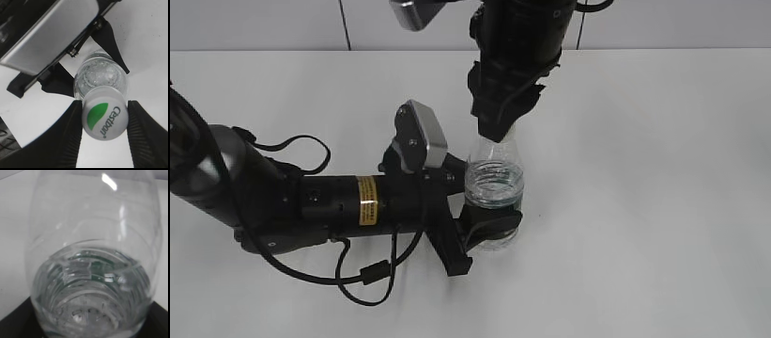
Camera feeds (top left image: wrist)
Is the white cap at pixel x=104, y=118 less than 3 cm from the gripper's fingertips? yes
